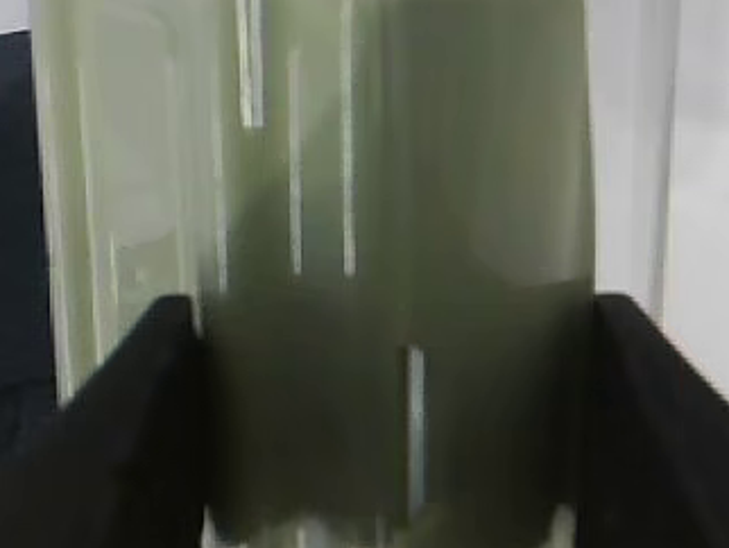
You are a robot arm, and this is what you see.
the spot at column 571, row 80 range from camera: 0.10 m
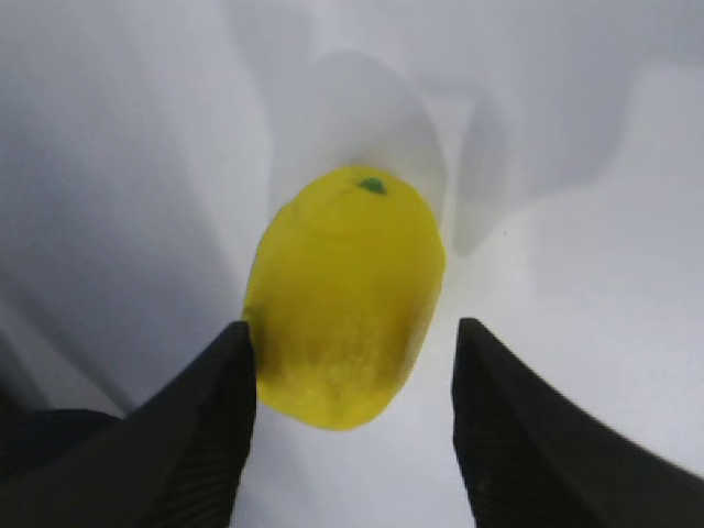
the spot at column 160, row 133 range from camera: 0.18 m
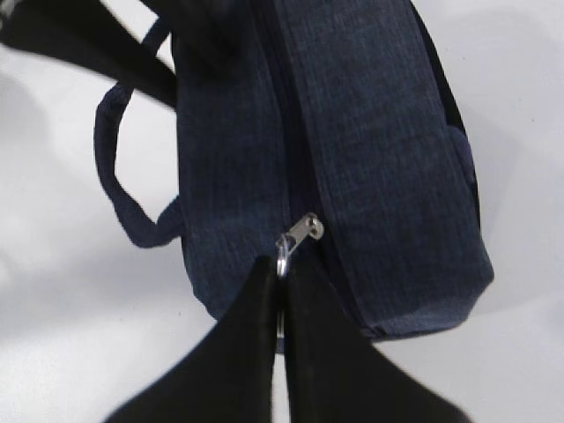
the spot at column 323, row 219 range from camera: 0.14 m
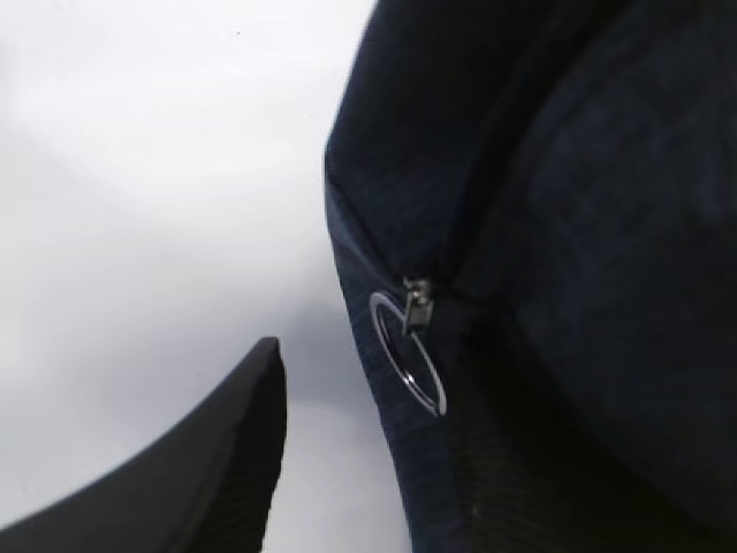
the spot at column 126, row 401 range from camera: 0.17 m
